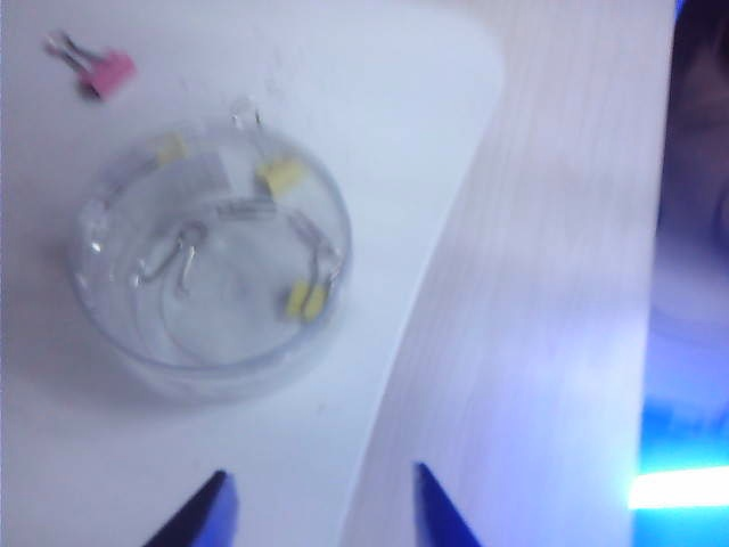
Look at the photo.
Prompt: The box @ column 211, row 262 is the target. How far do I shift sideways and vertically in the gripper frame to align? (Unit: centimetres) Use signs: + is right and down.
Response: (-7.1, 3.6)

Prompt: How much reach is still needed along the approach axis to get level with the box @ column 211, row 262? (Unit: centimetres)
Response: 15.6

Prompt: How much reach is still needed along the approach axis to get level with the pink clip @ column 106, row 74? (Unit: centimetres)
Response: 22.2

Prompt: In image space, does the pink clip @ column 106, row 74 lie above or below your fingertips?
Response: above

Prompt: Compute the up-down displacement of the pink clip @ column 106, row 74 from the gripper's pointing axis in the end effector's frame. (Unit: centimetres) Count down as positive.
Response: -3.9

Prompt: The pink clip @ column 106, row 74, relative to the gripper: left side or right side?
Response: left

